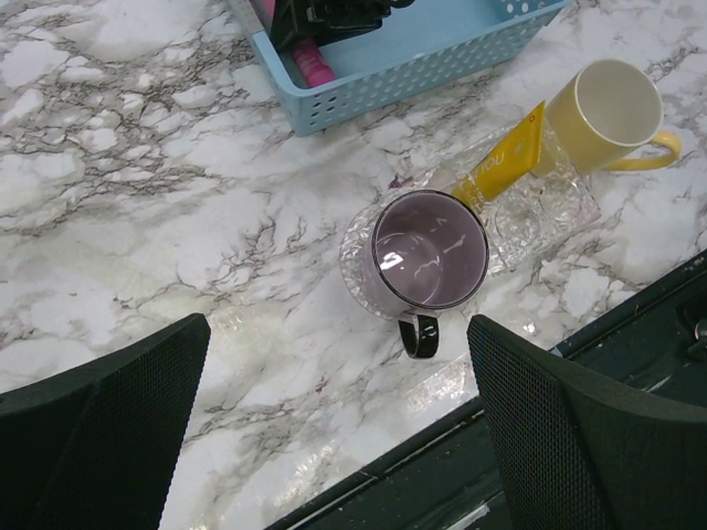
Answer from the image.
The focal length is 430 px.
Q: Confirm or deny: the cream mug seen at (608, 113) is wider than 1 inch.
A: yes
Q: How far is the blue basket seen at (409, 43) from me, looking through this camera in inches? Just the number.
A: 17.8
